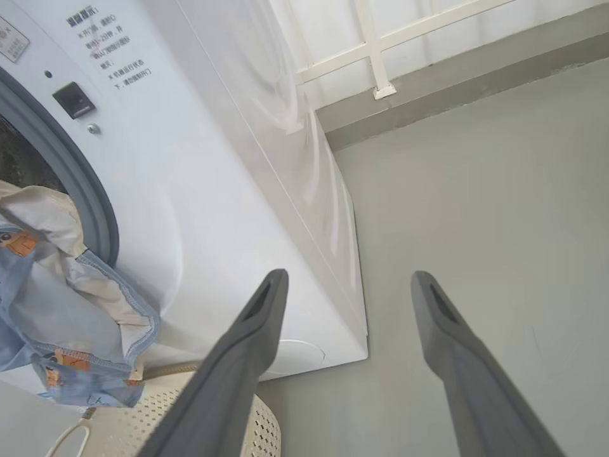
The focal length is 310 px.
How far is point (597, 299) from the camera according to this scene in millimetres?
372

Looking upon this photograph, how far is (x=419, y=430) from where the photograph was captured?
0.37m

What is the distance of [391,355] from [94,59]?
467 millimetres

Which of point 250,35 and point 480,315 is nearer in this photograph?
point 250,35

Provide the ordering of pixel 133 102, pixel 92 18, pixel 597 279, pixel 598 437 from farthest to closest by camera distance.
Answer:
pixel 597 279 → pixel 598 437 → pixel 133 102 → pixel 92 18

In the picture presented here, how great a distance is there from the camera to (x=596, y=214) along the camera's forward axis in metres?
0.45

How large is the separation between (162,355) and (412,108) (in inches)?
32.62

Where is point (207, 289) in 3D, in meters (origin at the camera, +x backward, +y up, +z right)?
(-0.346, -0.065, -0.103)

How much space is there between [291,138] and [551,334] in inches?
16.56

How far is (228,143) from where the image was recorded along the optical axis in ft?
0.78

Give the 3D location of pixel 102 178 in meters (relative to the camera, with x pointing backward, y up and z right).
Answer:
(-0.281, 0.043, -0.171)

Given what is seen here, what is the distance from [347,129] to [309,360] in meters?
0.68

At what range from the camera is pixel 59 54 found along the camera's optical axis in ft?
0.71

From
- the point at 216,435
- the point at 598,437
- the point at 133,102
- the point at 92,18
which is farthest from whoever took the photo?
the point at 598,437

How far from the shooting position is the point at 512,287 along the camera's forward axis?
440 millimetres

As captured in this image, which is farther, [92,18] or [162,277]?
[162,277]

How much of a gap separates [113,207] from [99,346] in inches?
6.21

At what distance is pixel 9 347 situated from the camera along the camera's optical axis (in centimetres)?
30.4

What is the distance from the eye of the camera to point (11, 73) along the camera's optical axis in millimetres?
226

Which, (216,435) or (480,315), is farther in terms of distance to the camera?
(480,315)

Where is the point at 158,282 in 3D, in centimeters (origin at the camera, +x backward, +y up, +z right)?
(-35.8, -6.0, -15.9)

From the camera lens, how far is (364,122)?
894 millimetres

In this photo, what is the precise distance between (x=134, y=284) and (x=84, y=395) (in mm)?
123
